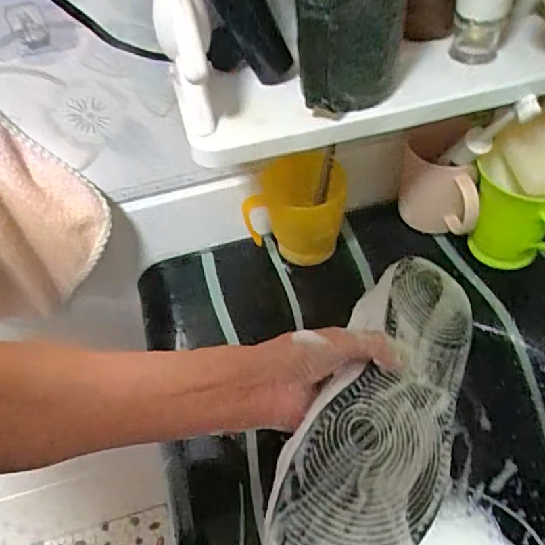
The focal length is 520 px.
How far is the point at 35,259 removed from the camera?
568mm

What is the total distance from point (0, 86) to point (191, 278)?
0.296 metres

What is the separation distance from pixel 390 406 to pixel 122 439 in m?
0.192

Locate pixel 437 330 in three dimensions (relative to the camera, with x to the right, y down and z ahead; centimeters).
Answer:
(13.5, 4.7, 42.4)

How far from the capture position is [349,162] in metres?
0.586

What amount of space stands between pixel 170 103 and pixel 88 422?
280 millimetres

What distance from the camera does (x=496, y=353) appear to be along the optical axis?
52.3 centimetres

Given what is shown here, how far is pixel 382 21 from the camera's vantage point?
1.154ft

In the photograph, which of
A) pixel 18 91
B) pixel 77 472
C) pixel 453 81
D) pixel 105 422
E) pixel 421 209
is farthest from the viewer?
pixel 77 472

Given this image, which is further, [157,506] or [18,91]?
[157,506]

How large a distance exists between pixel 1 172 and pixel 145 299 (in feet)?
0.806

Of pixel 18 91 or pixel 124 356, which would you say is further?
pixel 18 91

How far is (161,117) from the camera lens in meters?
0.479

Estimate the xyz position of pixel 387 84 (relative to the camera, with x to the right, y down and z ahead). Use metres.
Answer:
(0.090, -0.146, 0.403)

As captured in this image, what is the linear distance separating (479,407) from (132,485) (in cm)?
82.6

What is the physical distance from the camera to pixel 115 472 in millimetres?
1078

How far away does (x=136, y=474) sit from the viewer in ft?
3.576

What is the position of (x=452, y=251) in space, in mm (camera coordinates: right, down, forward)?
(205, -24, 591)

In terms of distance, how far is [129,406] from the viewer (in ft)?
1.168

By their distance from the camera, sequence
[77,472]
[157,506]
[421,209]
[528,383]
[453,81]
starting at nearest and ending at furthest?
[453,81]
[528,383]
[421,209]
[77,472]
[157,506]

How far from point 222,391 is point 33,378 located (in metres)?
0.125

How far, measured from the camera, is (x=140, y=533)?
1157mm
